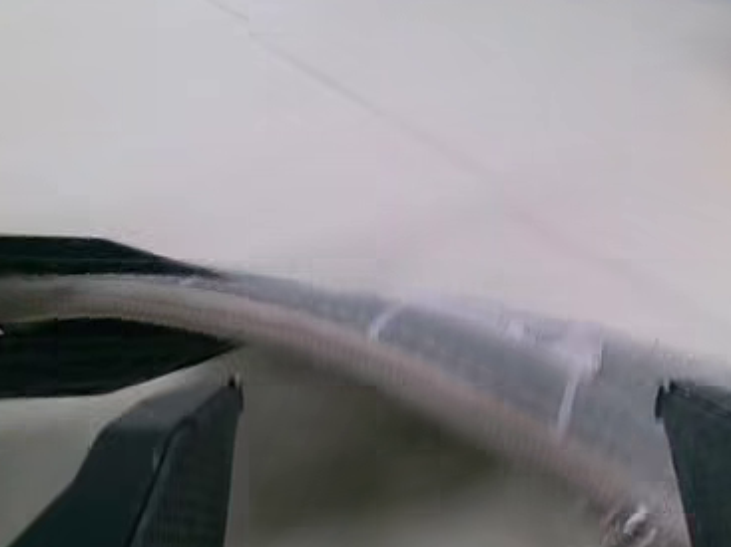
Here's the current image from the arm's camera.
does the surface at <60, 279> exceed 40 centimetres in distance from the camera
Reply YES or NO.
NO

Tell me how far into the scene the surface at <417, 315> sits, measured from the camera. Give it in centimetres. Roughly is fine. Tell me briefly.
Roughly 16 centimetres.

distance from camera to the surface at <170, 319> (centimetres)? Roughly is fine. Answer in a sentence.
The surface at <170, 319> sits about 16 centimetres away.

